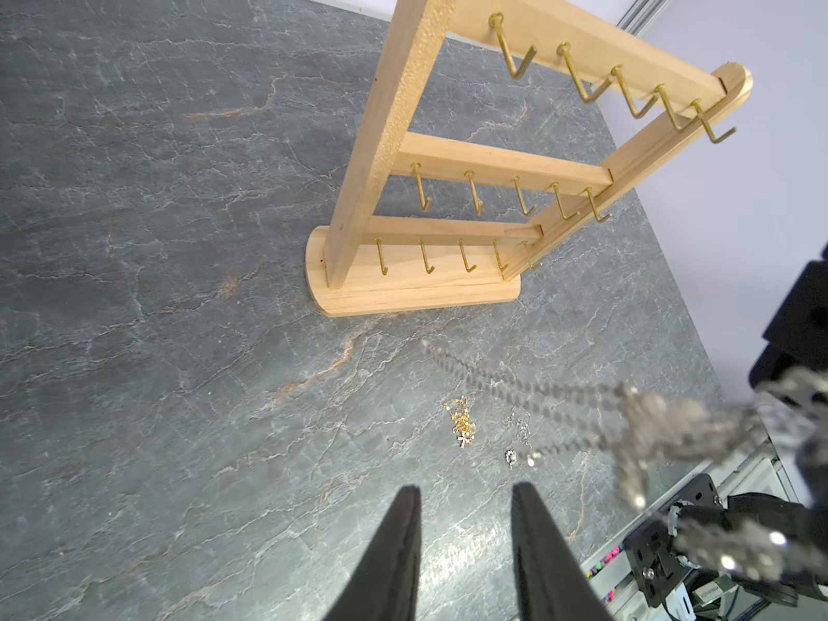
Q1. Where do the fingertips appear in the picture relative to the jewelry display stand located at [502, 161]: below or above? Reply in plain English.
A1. In the picture, the fingertips are below the jewelry display stand located at [502, 161].

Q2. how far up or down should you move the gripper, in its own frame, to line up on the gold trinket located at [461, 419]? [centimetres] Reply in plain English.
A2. For the arm to point straight at the gold trinket located at [461, 419], its up/down shift in the end effector's frame is 17.6 cm down.

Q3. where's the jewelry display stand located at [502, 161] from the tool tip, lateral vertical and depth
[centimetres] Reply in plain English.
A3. Move 3.0 cm to the right, 6.2 cm up and 19.9 cm forward.

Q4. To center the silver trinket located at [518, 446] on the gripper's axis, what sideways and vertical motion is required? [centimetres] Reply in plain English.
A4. To center the silver trinket located at [518, 446] on the tool axis, the gripper moves 6.4 cm to the right and 21.6 cm down.

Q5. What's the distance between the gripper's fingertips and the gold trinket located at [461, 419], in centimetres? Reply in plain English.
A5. About 27.7 cm from the gold trinket located at [461, 419].

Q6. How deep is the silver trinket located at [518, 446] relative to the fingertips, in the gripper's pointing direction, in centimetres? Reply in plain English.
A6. The silver trinket located at [518, 446] is 21.7 cm ahead.

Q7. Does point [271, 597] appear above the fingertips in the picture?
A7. No.

